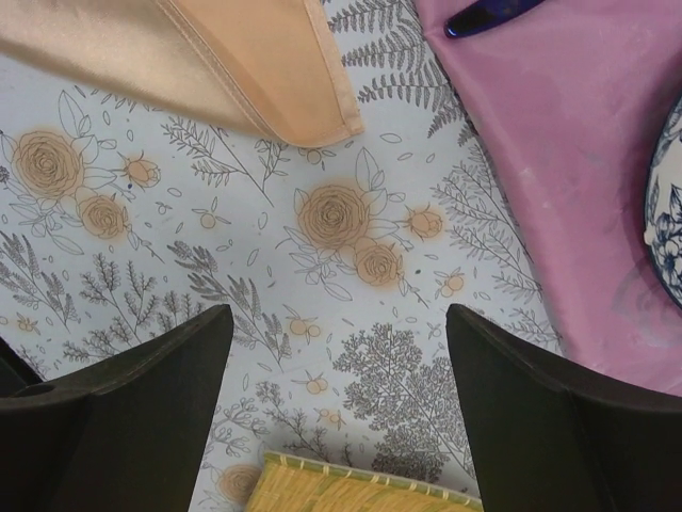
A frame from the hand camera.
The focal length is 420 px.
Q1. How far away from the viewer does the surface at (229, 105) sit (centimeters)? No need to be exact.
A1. Somewhere near 22cm.

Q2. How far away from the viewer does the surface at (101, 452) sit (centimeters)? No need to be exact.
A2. Somewhere near 7cm.

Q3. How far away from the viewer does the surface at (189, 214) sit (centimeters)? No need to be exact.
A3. Somewhere near 26cm.

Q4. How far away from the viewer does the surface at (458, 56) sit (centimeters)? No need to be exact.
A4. Somewhere near 22cm.

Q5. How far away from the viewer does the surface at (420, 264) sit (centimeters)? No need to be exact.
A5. Somewhere near 27cm.

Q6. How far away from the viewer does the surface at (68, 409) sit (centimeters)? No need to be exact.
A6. Somewhere near 6cm.

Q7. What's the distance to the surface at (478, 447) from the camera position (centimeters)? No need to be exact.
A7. That's 11cm.

